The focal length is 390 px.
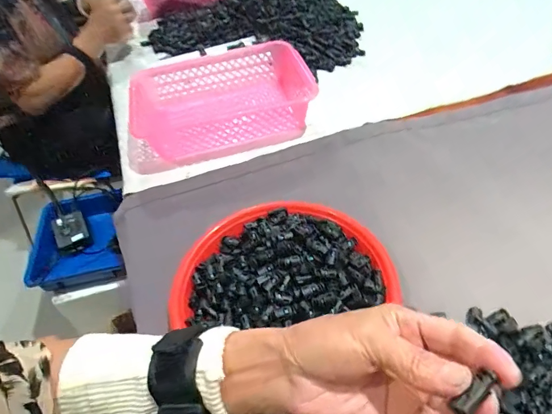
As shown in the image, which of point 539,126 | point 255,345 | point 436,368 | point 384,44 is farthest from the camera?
point 384,44

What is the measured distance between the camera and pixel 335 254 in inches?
18.16

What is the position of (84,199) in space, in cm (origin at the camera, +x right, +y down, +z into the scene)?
(-50.0, -2.1, 102.2)

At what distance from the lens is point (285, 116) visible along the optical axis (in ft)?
2.138

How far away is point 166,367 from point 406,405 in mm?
151

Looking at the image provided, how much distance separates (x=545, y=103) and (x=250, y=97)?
0.539 metres

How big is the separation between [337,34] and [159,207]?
0.548m

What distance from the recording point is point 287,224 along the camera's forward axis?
0.515m

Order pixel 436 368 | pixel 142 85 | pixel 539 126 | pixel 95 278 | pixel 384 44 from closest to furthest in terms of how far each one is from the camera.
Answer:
1. pixel 436 368
2. pixel 539 126
3. pixel 142 85
4. pixel 95 278
5. pixel 384 44

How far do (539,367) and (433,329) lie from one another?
9.56 inches

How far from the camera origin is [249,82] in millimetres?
803

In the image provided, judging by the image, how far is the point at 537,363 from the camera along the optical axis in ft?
1.277

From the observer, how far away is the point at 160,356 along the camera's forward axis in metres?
0.261

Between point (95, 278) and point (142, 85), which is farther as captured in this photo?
point (95, 278)

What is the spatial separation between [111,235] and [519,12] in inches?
45.04

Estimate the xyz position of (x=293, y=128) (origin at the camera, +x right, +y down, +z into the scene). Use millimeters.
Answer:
(30, -138, 692)

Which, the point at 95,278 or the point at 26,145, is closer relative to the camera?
the point at 95,278

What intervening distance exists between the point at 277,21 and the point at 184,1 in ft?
1.094

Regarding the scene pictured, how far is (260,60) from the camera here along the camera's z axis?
30.00 inches

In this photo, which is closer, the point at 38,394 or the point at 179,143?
the point at 38,394

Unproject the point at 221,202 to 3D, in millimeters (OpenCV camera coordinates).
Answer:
(-85, -7, 617)

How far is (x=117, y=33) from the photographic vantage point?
996 millimetres

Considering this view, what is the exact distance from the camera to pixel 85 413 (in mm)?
282
